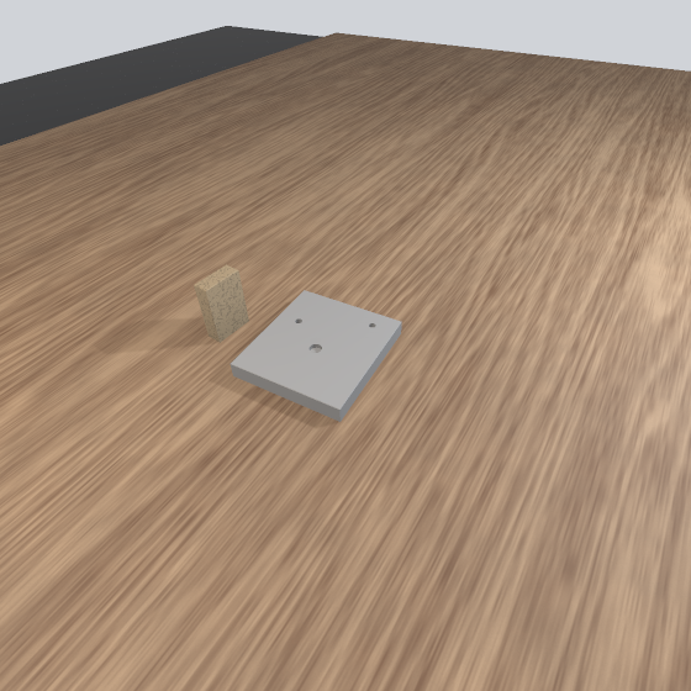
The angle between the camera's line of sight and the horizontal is 43 deg.
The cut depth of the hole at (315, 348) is 4 mm.
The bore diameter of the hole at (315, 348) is 11 mm.
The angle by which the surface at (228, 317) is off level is 90 deg.
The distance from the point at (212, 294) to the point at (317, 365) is 109 mm.
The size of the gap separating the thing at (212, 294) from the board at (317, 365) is 31 mm.
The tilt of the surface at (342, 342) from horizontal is 0 deg.
